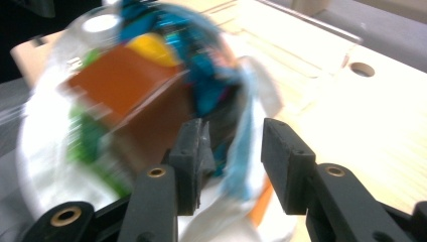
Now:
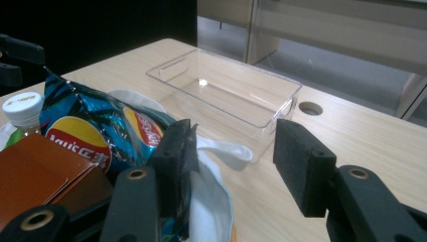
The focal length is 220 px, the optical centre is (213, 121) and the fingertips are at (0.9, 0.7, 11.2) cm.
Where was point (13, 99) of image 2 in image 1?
[94, 20]
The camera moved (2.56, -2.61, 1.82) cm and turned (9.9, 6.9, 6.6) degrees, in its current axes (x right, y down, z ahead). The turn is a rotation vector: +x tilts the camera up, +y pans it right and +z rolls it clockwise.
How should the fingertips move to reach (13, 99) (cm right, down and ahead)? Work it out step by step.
Same point in image 1: (94, 20)
Lens distortion: small
Corrected for the turn = (94, 20) rotated by (-9.9, -6.9, -6.6) degrees = (56, 73)
Shift in x = 56 - 13 = 43 px
Pixels from centre = 56 - 213 = -157 px
Depth = (focal length * move right - pixels from centre * move ahead) / shift = (220 * 2.56 - (-157) * 1.82) / 43 = (563.2 - (-285.74)) / 43 = 848.94 / 43 = 19.7 cm
Right of the camera ~ -18.1 cm
Down from the camera ~ -2.0 cm
Offset = (right, down, depth) - fingertips = (-18.1, -2.0, 19.7) - (0.9, 0.7, 11.2) = (-19.0, -2.7, 8.5) cm
Would closing now pinch that exact spot? no
